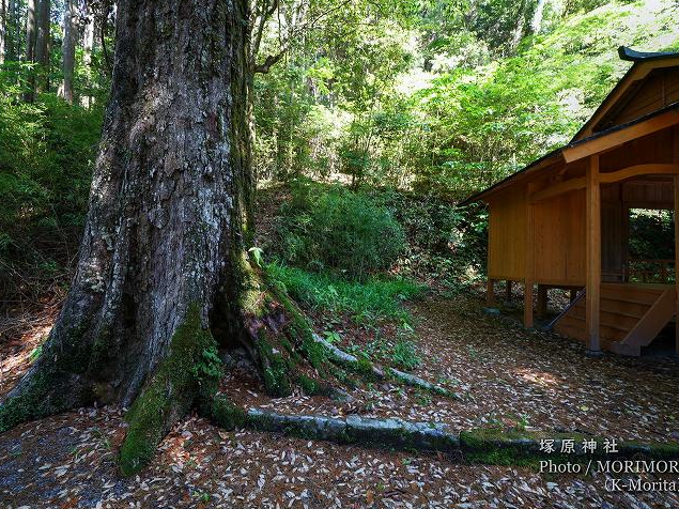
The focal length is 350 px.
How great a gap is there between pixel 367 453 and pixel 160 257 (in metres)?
2.20

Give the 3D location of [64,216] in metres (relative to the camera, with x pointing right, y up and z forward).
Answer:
(-4.49, 0.62, 5.35)

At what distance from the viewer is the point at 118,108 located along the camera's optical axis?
2.87 m

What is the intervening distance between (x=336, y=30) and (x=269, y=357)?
32.4 feet

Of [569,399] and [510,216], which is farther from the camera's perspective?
[510,216]

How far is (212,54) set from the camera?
2.84 meters

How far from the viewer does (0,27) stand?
577 inches

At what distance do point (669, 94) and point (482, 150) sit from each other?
640 cm

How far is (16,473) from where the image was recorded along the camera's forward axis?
2.04m

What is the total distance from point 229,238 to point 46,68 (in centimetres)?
980

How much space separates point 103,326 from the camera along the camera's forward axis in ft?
8.99

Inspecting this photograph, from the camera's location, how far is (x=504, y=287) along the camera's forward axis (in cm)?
1155

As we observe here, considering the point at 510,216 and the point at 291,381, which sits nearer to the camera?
the point at 291,381

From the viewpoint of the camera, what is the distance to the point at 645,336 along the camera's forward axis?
545 cm

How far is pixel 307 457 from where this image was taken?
8.02 feet

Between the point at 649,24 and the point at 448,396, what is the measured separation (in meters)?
14.9

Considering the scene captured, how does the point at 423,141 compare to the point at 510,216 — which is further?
the point at 423,141

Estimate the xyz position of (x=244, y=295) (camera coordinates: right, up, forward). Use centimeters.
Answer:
(-86, -36, 305)

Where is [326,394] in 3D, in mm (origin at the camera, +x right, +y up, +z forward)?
(-123, -1204, 3025)

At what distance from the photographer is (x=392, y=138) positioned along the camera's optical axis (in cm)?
1274

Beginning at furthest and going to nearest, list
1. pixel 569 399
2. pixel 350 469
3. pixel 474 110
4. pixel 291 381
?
pixel 474 110
pixel 569 399
pixel 291 381
pixel 350 469

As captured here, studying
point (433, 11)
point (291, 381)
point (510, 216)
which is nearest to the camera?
point (291, 381)

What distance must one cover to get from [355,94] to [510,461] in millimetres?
12483
